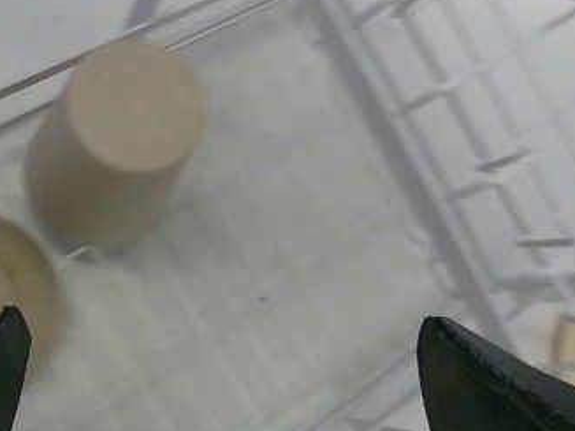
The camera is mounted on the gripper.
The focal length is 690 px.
> In a vertically flipped version of this photo, is the dish rack at (x=396, y=169) on the left or right?
right
> One statement says the tall beige cup at (x=111, y=148) is right of the image centre; another says it is left. Which should be accepted, the first or the second?
the second
